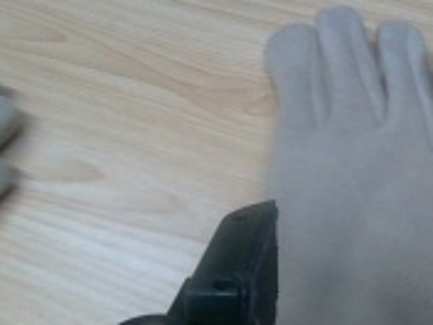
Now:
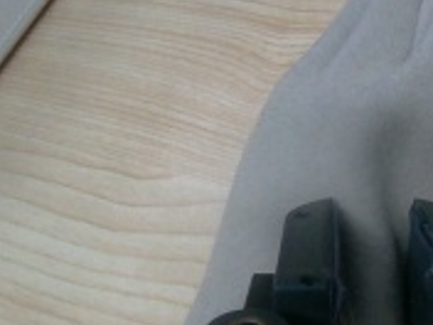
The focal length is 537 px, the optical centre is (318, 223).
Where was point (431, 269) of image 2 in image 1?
on the gripper
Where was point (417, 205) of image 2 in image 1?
on the gripper
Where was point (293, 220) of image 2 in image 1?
on the gripper
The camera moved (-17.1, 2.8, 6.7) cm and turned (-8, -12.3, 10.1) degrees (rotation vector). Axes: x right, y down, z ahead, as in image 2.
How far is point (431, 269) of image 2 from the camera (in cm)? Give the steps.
Same point in image 1: it moves with the camera, so can't triangulate
Depth by eye ≈ 8.4 cm
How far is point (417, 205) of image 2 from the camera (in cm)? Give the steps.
Same point in image 1: it moves with the camera, so can't triangulate
Depth by eye ≈ 9.9 cm
